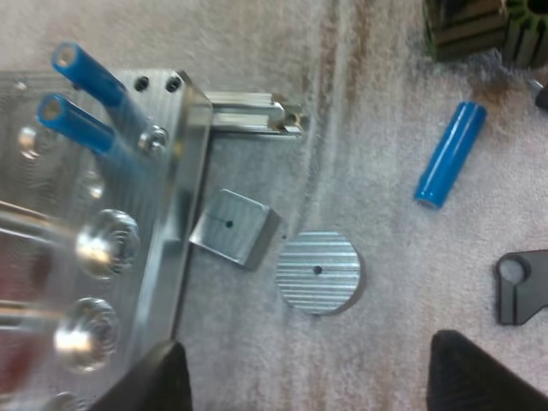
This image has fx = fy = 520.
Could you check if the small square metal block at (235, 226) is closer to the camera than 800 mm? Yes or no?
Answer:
Yes
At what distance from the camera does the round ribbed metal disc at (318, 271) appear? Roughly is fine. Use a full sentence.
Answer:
Relative to the camera, the round ribbed metal disc at (318, 271) sits at a depth of 298 mm.
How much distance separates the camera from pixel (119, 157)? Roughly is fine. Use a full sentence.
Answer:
The distance between the lens and pixel (119, 157) is 319 mm.
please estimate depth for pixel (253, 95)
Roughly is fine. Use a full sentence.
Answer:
The camera is separated from pixel (253, 95) by 344 mm.
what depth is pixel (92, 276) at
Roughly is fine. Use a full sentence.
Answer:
Pixel (92, 276) lies at roughly 304 mm from the camera.
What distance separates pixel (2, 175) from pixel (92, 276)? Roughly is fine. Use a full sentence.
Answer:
The segment joining pixel (2, 175) and pixel (92, 276) has a length of 100 mm.
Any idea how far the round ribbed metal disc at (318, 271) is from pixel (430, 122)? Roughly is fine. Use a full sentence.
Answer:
The round ribbed metal disc at (318, 271) and pixel (430, 122) sit about 120 mm from each other.
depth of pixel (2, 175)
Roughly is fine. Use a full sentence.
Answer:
Pixel (2, 175) lies at roughly 339 mm from the camera.
